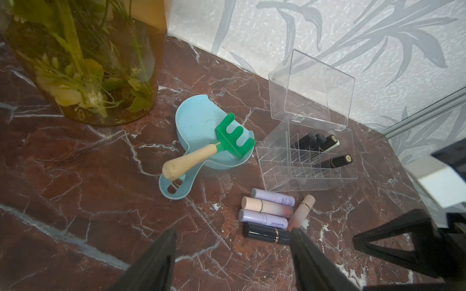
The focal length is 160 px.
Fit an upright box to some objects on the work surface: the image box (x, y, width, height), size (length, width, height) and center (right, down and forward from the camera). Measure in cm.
1. pink lip gloss tube: [251, 188, 44, 19], [8.2, 1.4, 1.7], [6.8, 8.6, 28.5] cm

